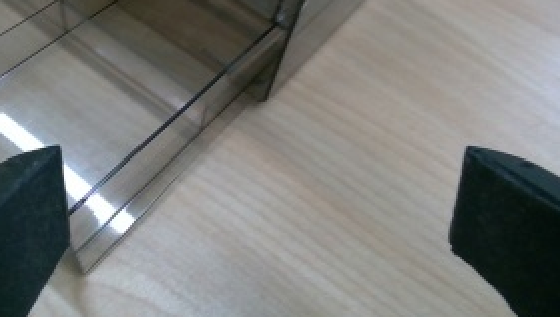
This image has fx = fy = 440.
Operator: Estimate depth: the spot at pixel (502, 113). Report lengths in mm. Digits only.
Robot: 218
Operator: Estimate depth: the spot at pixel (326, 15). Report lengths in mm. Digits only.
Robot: 180
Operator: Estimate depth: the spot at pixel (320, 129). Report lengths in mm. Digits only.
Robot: 183
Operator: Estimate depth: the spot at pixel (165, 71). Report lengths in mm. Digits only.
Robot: 176
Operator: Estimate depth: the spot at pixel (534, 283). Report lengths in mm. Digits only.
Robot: 80
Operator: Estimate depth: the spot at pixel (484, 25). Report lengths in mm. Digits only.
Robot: 256
